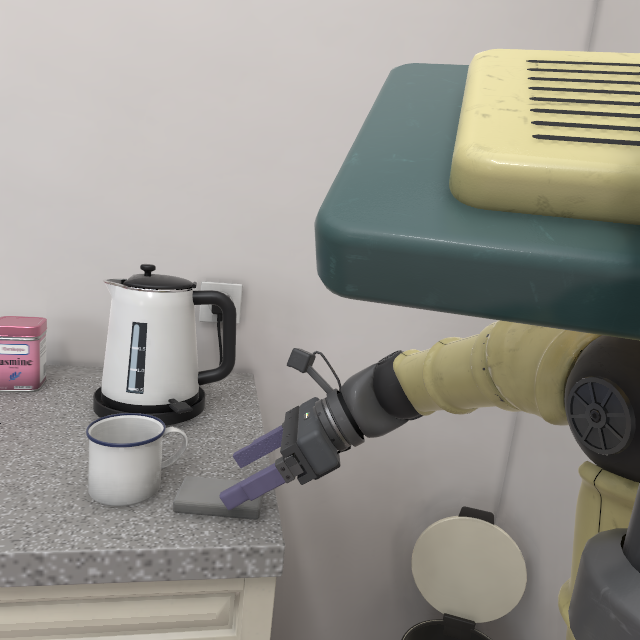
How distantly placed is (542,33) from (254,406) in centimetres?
96.0

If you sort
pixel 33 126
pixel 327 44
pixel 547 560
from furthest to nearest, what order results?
pixel 547 560
pixel 327 44
pixel 33 126

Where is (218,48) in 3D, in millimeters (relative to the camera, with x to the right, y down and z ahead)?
(-190, -508, 955)

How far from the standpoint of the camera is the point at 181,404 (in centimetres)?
79.1

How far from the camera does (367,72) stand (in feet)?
3.325

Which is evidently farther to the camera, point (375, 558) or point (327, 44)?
point (375, 558)

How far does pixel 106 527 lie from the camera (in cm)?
54.7

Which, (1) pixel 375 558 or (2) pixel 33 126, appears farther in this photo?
(1) pixel 375 558

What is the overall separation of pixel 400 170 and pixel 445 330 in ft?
3.306

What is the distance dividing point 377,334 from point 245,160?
1.518ft

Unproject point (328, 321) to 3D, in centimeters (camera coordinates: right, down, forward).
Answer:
(1.9, 0.3, 111.2)

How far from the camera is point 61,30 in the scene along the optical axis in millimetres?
903

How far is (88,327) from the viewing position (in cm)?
102.2

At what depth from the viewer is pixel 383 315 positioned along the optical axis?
1.133 m

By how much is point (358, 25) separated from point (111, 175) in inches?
21.94

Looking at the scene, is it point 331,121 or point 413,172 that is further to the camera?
point 331,121

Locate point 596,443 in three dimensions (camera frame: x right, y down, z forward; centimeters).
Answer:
(15.0, 6.7, 27.7)

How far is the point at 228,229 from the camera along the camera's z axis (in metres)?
1.031

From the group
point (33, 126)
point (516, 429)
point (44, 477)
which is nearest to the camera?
point (44, 477)

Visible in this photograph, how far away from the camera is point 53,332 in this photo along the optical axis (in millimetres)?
1012

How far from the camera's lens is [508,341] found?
14.29 inches

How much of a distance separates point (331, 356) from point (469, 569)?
571mm

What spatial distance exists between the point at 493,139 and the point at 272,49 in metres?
0.931
